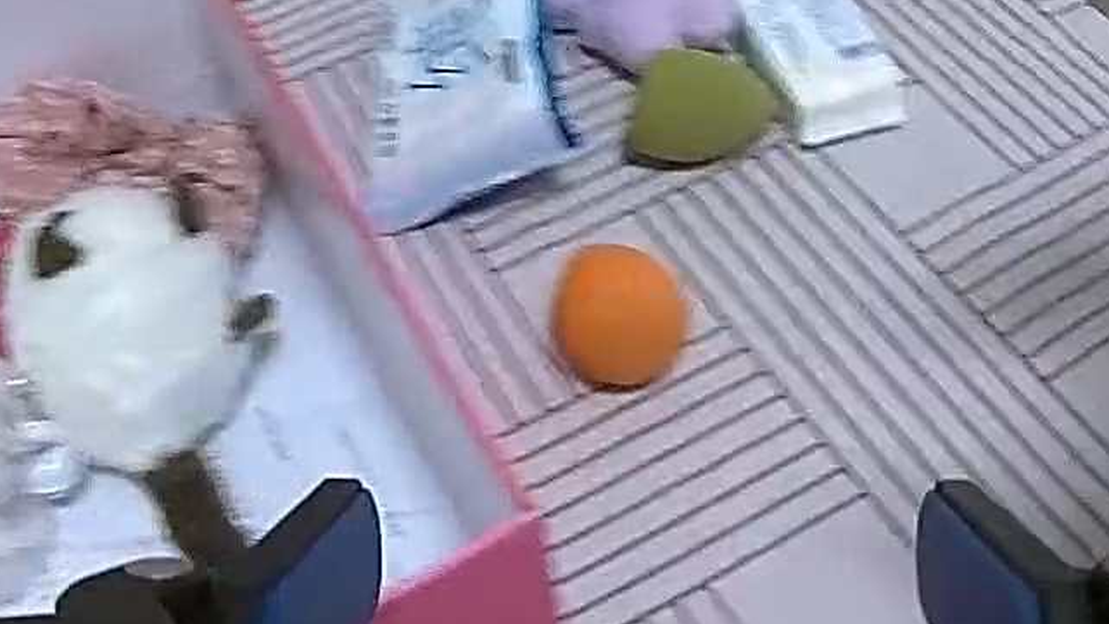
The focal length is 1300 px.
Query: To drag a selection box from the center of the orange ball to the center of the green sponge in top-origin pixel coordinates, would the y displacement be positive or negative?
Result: negative
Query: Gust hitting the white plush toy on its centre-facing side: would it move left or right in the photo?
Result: left
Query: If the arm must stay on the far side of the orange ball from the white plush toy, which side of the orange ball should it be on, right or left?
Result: right
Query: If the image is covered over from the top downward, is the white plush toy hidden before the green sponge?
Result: no
